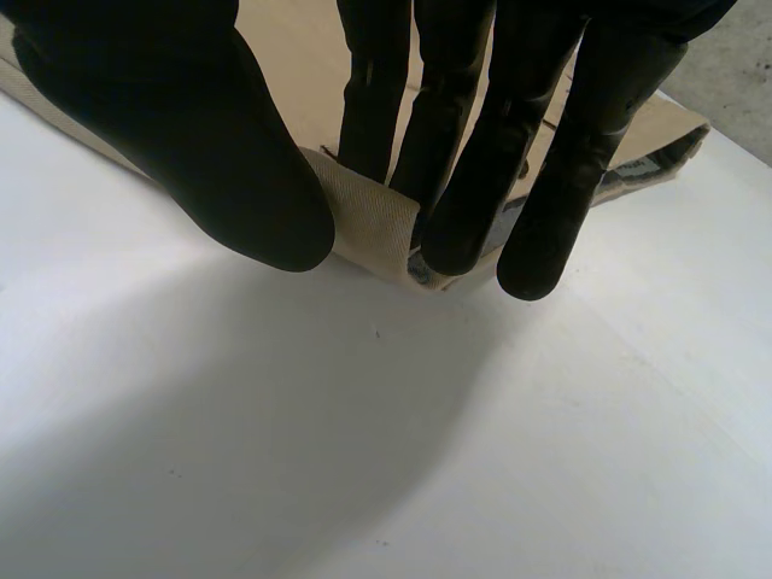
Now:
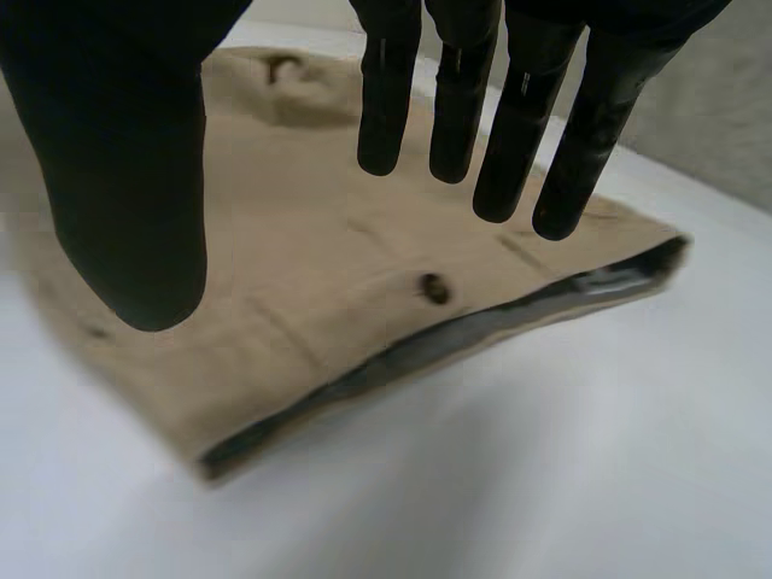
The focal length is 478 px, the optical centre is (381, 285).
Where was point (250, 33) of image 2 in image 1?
out of view
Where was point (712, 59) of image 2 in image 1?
out of view
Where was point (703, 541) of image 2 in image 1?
[506, 437]
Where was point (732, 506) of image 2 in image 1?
[563, 401]
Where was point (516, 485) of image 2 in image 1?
[259, 341]
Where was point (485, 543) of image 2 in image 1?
[168, 408]
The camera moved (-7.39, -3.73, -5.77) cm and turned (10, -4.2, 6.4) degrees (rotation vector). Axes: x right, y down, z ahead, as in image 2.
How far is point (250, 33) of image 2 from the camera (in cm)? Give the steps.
Same point in image 1: out of view, so can't triangulate
Depth ≈ 71.4 cm
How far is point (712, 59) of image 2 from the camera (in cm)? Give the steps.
Same point in image 1: out of view, so can't triangulate
Depth ≈ 63.9 cm
